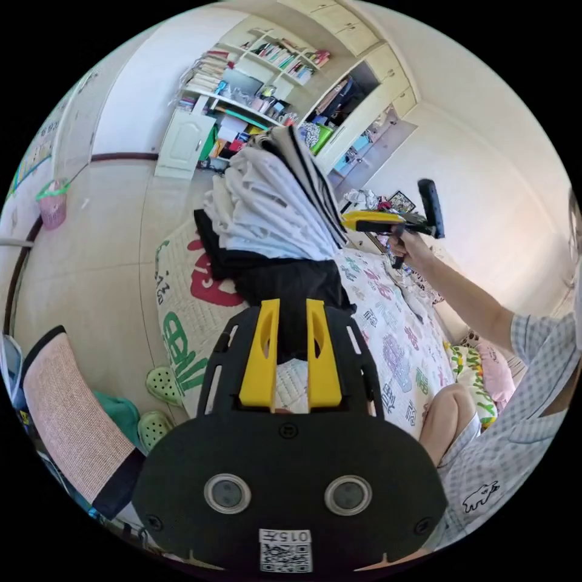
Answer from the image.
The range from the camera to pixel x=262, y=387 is 65 mm.
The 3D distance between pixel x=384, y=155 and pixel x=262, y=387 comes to 2764 mm.
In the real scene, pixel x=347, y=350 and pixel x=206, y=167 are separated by 2207 mm, point to point.
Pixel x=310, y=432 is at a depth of 45 mm.
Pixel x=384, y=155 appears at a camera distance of 1606 mm.
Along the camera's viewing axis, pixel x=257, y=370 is 72 mm out.
